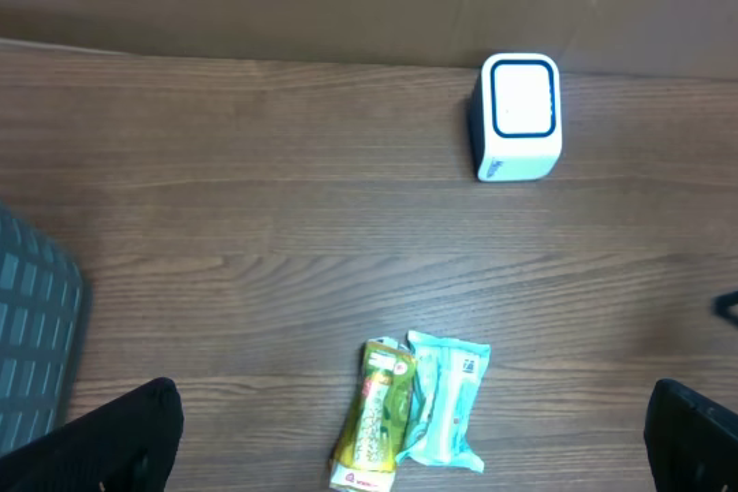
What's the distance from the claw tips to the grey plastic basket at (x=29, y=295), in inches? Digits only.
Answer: 15
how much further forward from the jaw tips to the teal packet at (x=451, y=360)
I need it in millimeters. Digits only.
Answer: 280
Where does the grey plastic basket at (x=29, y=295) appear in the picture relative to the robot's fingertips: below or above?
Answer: above
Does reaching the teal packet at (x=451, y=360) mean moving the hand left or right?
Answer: right
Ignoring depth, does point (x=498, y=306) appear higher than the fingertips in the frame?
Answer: yes
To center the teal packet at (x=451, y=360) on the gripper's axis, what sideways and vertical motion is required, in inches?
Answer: right 2 / down 9
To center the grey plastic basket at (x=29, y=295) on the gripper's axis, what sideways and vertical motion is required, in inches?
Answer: left 11 / down 4
